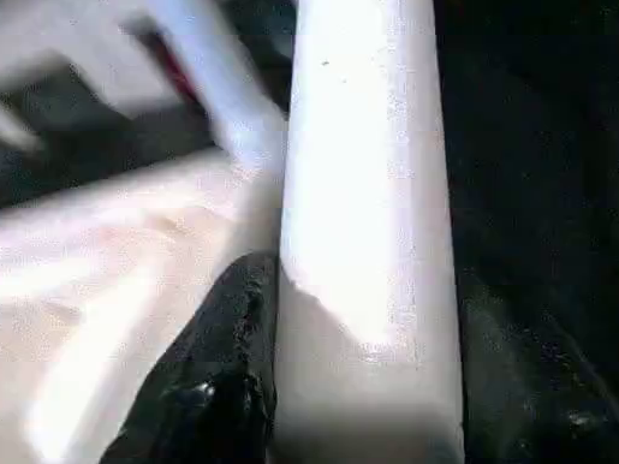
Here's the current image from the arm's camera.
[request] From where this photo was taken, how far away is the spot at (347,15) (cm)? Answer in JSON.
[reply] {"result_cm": 12.7}
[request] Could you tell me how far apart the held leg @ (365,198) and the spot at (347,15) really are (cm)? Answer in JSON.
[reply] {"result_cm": 5.6}
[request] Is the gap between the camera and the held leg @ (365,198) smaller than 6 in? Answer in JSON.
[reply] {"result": true}
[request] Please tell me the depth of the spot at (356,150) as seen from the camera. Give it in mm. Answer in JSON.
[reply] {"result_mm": 109}
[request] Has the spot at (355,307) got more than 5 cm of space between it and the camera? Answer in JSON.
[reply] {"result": true}
